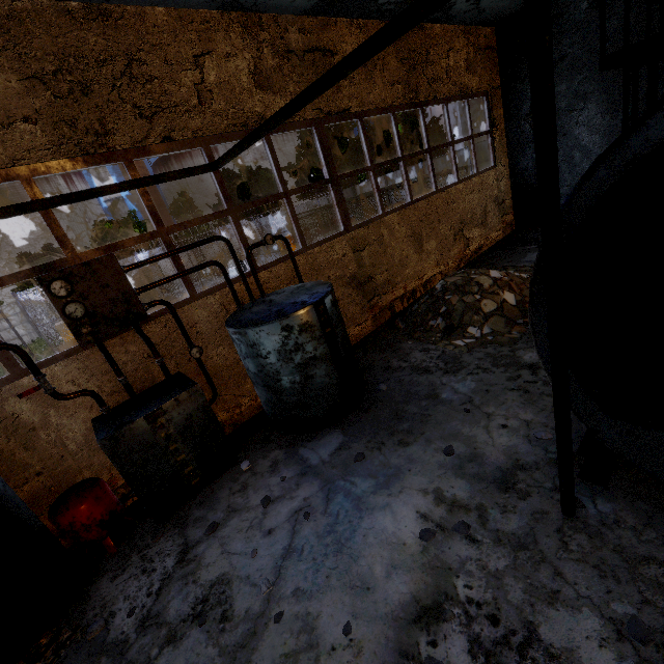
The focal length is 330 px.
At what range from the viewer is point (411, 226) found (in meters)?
9.52

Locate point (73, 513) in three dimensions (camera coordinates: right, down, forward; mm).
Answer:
(-3365, 2354, 4316)

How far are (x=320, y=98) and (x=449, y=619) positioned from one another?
8.75m

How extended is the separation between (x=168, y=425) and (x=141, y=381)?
44.4 inches

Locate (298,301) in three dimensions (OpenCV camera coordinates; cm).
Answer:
(-56, -51, 549)

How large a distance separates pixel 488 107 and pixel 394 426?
39.9ft

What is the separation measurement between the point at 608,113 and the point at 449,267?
6.65 metres

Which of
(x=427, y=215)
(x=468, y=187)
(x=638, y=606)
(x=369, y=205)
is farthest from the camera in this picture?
(x=369, y=205)

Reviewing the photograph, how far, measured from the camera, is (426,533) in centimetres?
356

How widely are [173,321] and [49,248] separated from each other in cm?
3679

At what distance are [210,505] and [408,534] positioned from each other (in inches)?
117

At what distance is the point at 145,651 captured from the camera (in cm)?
340

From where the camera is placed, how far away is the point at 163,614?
3.68 metres

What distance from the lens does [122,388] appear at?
5.32 meters

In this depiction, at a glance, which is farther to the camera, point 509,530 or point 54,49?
point 54,49

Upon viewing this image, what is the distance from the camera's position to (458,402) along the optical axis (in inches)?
210

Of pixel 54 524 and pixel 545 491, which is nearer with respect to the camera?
pixel 545 491

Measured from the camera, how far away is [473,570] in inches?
124

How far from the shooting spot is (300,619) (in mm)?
3223

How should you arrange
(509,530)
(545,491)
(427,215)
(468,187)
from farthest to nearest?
(468,187) → (427,215) → (545,491) → (509,530)

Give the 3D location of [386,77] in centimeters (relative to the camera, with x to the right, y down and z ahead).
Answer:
(137, -639, 833)

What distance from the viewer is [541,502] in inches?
139
